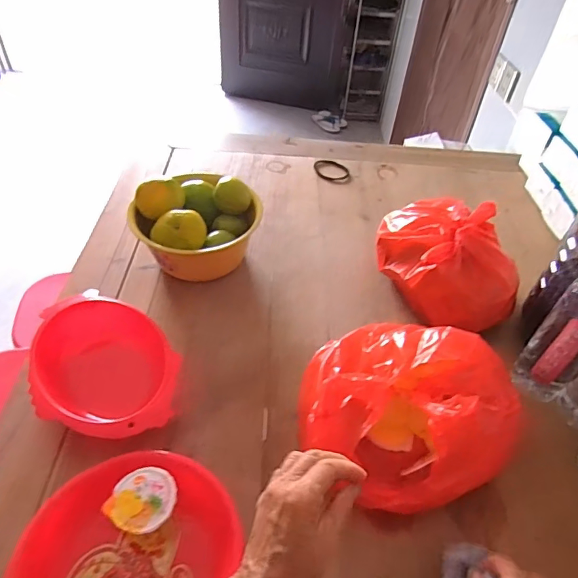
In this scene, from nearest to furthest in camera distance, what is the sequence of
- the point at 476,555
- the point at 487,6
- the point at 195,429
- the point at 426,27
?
1. the point at 476,555
2. the point at 195,429
3. the point at 487,6
4. the point at 426,27

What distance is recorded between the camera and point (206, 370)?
559mm

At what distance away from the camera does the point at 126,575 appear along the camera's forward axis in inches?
15.99

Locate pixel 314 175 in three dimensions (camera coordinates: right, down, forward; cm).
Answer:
(4.9, -22.0, 87.9)

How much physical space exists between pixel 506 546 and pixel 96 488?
39.8 cm

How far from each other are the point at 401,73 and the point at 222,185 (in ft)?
7.117

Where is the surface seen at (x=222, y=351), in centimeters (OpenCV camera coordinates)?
(-8.5, 8.0, 58.0)

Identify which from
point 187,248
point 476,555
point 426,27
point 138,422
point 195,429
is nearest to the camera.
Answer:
point 476,555

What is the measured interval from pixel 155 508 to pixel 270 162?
0.678 meters

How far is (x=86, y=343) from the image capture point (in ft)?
1.810

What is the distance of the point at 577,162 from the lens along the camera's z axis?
2.469 feet

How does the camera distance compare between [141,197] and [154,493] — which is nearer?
[154,493]

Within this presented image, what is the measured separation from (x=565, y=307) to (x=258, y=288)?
0.386m

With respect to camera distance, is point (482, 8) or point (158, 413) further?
point (482, 8)

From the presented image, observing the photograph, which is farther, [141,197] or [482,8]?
[482,8]

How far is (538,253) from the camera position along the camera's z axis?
2.475 feet

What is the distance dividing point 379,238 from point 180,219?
28.4 cm

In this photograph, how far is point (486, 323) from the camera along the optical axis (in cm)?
57.6

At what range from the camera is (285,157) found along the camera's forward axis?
923mm

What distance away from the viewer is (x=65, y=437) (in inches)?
19.43

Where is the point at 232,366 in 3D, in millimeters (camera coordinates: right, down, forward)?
(-70, 97, 567)

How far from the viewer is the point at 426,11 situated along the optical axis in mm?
2001

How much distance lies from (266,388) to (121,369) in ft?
0.589
